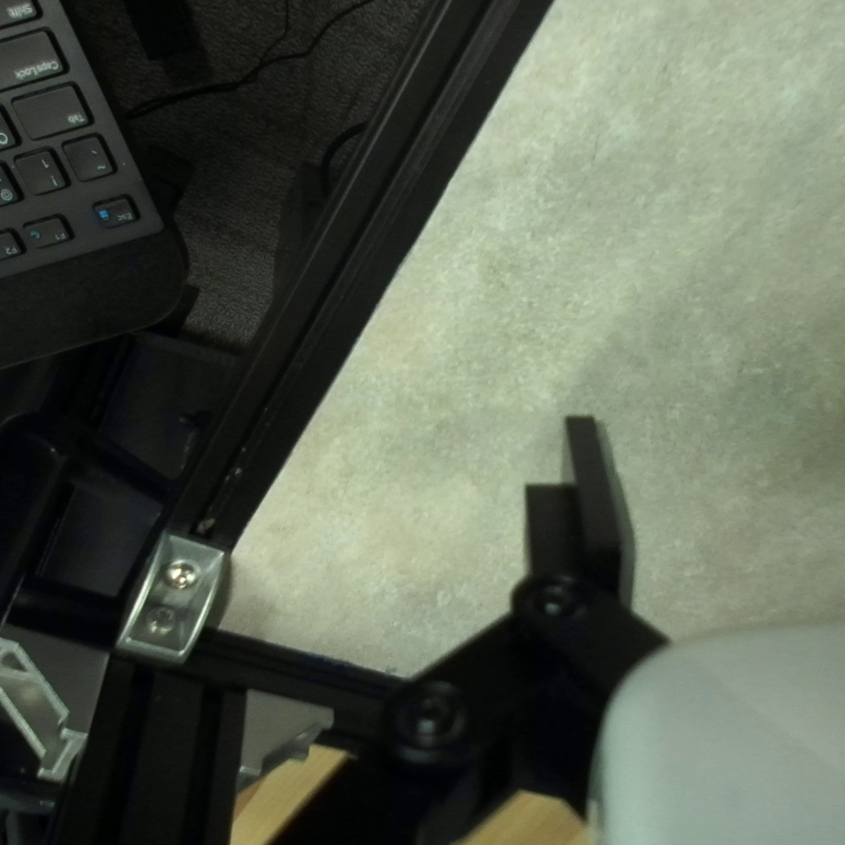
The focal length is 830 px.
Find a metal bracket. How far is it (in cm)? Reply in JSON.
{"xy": [170, 602], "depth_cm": 23.9}
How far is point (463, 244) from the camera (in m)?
0.20
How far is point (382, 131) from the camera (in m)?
0.19
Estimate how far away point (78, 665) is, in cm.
22.1
